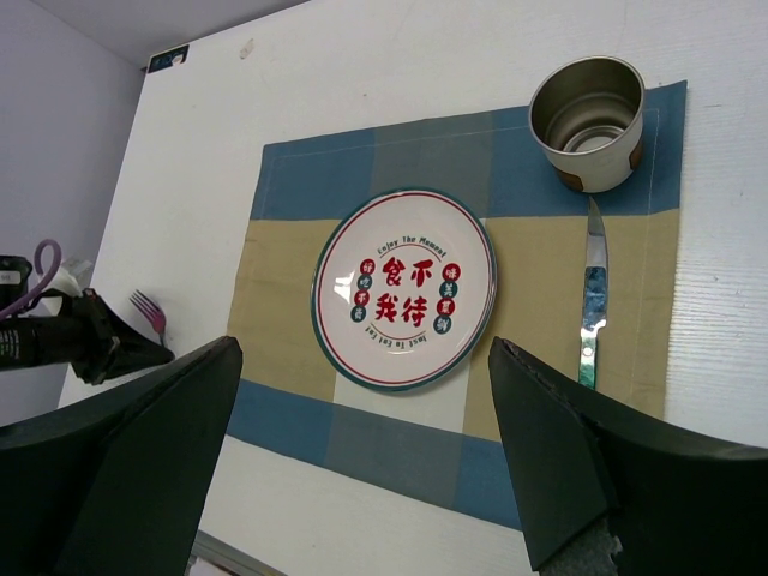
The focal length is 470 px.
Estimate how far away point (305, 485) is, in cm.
47.8
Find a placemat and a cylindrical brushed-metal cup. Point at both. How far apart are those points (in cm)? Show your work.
Placemat: pixel (425, 444), depth: about 42.0 cm
Cylindrical brushed-metal cup: pixel (585, 114), depth: about 38.9 cm
Difference across the image: about 31.3 cm
Depth difference = 42.0 - 38.9 = 3.1 cm
Distance = sqrt(difference across the image^2 + depth difference^2) = sqrt(31.3^2 + 3.1^2) = 31.5 cm
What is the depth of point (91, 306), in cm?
55.0
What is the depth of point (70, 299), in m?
0.55
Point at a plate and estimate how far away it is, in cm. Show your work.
Position in the image: (403, 287)
Edge pixels: (403, 190), (403, 389)
Size in the image = 389 - 190 = 199 px
Real size: about 19.6 cm
Distance from the camera = focal length * real size / size in the image = 470 * 19.6 / 199 = 46.3 cm
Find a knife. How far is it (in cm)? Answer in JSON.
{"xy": [595, 270], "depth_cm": 38.1}
